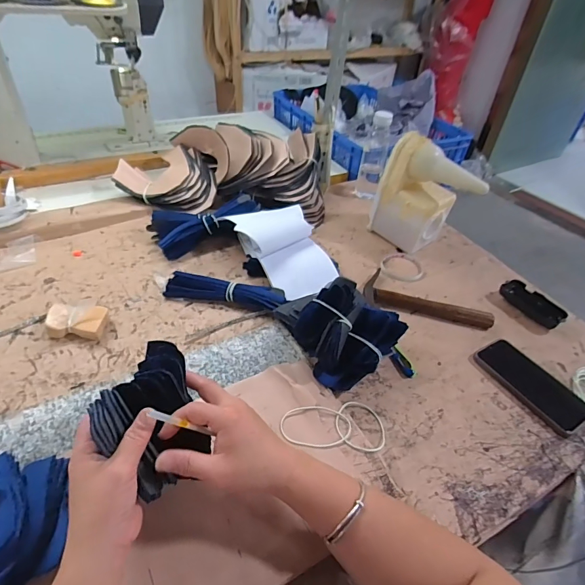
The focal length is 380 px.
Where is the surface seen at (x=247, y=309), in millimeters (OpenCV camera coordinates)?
(-76, 28, 640)

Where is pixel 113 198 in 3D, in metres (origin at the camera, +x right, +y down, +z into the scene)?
(-0.381, -0.200, 0.807)

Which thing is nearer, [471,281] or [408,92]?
[471,281]

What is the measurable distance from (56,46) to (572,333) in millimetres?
2429

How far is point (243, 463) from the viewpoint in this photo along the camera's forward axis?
33.5 centimetres

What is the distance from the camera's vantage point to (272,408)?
48.8 centimetres

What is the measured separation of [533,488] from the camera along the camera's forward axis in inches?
17.82

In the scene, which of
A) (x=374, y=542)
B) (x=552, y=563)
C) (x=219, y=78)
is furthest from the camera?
(x=219, y=78)

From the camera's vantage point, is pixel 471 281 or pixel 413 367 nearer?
pixel 413 367

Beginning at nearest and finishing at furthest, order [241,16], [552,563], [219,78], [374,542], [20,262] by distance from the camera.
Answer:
[374,542] → [552,563] → [20,262] → [241,16] → [219,78]

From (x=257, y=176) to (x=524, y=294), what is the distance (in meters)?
0.578

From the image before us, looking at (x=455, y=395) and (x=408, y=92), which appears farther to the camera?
(x=408, y=92)

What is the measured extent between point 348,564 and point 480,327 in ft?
1.468

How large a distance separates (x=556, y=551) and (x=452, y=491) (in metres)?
0.234

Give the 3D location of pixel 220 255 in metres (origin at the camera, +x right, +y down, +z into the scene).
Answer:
(-0.140, -0.072, 0.743)

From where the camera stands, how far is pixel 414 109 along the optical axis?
4.036 ft

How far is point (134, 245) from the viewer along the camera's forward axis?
2.421 ft

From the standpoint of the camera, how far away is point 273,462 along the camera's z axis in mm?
343

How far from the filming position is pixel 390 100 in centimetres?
138.0

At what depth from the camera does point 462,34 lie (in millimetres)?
2292

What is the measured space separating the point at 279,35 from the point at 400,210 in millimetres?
1740

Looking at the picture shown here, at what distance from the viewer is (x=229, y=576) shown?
0.346 m

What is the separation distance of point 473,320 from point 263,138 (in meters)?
0.573
